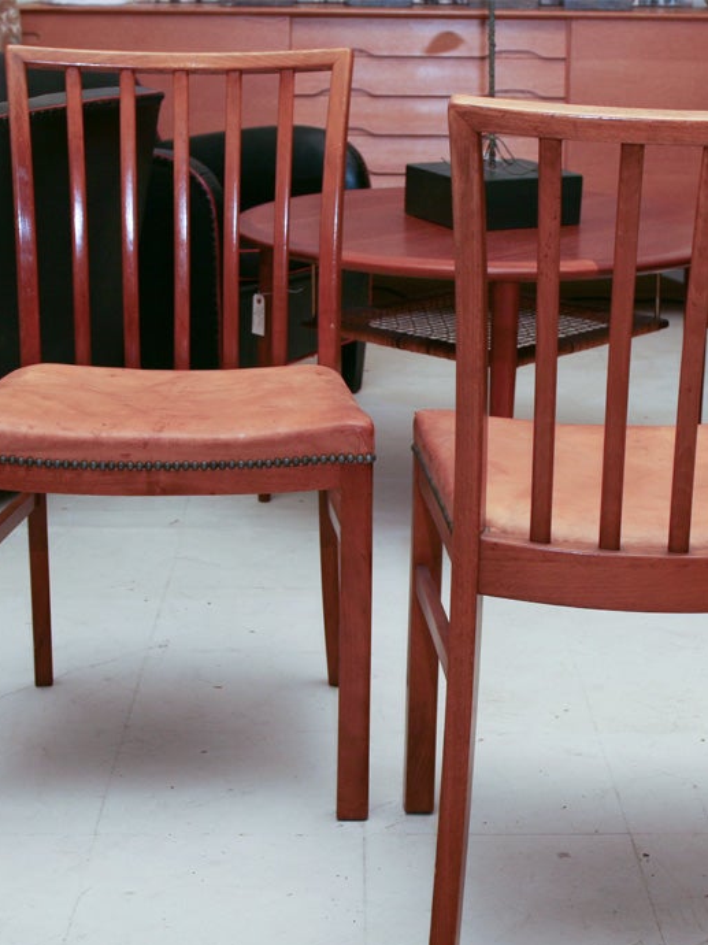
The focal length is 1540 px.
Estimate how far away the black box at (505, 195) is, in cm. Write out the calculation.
Edges: (404, 194), (582, 194)
True size: about 34.5 cm
Size in pixels = 582 - 404 = 178 px
Distance = focal length * true size / size in pixels = 1540 * 34.5 / 178 = 298.5 cm
